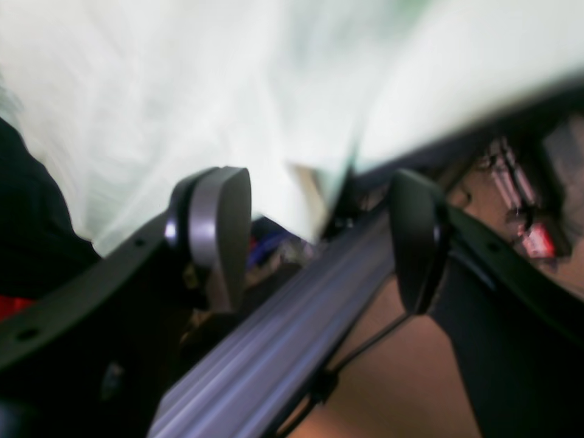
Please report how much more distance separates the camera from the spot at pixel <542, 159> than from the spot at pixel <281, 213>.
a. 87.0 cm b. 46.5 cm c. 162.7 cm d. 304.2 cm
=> b.
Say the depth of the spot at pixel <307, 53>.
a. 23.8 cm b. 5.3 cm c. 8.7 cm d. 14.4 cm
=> d.
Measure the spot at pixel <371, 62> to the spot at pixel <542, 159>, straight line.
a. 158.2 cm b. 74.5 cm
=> b.
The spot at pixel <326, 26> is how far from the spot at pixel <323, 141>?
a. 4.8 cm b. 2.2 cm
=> a.
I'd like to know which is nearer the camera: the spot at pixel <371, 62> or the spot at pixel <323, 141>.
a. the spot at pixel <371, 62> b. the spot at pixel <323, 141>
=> a.
